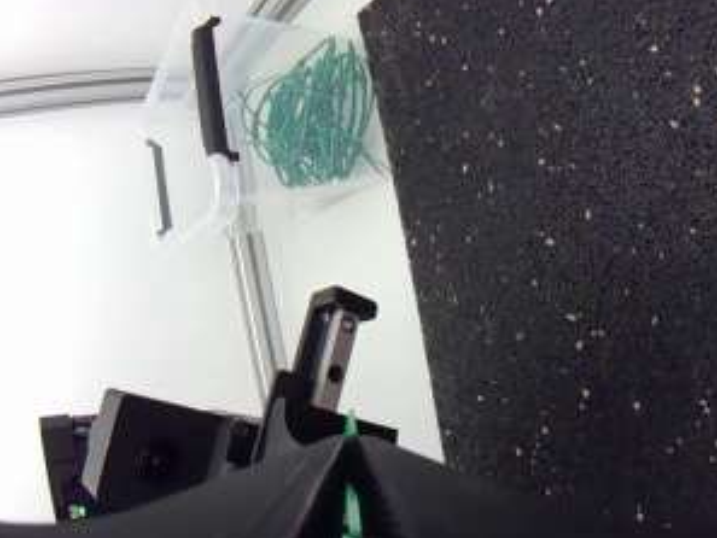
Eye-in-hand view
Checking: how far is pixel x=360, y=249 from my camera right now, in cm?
55.6 cm
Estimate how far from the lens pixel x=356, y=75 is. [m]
0.486 m
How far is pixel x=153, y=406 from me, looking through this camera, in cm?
18.6 cm
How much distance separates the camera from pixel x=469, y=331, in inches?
16.4 in
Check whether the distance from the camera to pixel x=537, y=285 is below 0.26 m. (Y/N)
N
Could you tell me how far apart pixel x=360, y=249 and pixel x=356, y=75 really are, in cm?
17.4 cm
